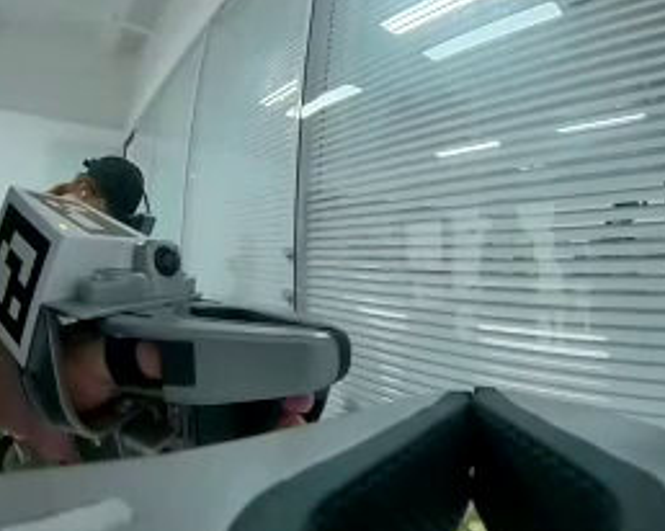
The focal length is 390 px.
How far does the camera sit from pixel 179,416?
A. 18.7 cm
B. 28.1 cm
A

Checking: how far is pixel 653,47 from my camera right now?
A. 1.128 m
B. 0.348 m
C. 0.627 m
B

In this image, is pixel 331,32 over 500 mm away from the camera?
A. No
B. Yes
B

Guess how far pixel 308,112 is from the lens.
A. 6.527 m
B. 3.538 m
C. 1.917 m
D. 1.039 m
D

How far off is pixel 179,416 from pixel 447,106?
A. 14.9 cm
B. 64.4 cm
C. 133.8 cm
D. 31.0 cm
B

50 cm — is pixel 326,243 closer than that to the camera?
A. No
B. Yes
A

